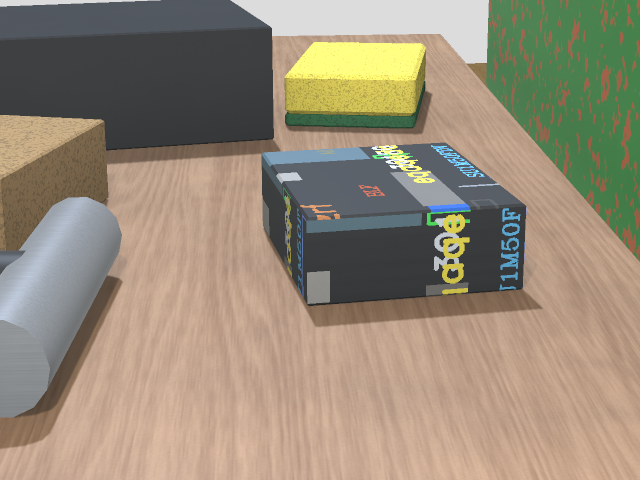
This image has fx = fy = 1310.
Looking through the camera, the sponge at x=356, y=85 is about 24.9 inches away.
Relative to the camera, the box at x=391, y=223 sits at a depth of 15.8 inches.
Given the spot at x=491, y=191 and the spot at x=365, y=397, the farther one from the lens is the spot at x=491, y=191.
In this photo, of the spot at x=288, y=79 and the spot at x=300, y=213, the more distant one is the spot at x=288, y=79.
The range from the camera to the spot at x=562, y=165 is 27.9 inches.
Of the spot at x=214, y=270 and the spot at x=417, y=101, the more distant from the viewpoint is the spot at x=417, y=101.
